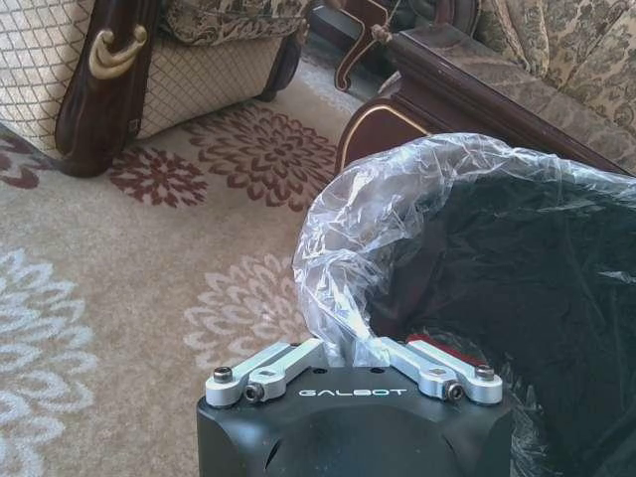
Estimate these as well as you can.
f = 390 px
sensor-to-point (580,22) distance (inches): 72.9
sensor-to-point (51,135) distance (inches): 26.4
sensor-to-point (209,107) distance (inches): 42.5
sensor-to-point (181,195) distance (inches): 34.6
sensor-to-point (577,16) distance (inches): 72.6
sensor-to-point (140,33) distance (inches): 26.1
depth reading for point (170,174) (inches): 35.9
